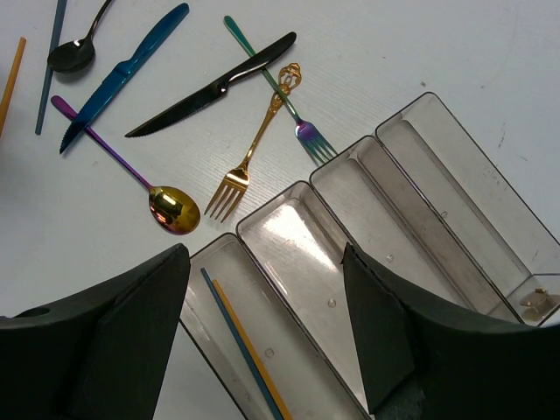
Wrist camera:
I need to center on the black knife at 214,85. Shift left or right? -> left
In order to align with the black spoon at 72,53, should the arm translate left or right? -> left
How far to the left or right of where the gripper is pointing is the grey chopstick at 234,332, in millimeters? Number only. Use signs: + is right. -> -39
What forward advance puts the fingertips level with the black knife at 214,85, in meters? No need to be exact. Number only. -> 0.26
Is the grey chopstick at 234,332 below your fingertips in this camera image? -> yes
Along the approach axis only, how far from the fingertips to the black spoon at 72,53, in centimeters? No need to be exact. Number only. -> 27
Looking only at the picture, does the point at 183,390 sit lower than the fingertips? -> yes
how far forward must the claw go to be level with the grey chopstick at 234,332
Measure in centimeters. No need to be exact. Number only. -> 4
